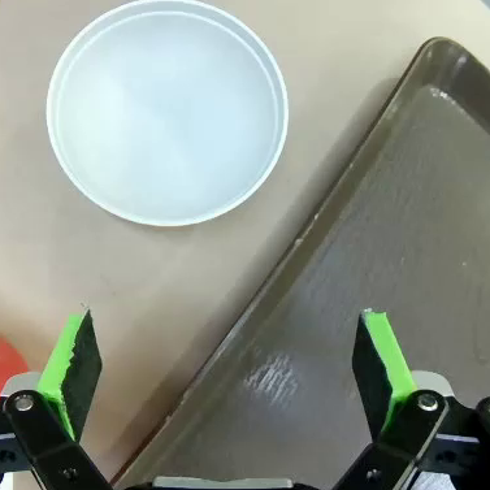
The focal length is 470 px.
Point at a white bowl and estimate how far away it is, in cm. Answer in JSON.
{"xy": [167, 98], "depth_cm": 26.2}
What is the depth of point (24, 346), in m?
0.231
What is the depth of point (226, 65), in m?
0.250
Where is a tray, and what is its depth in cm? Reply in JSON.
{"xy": [443, 230], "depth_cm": 27.0}
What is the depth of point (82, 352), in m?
0.120
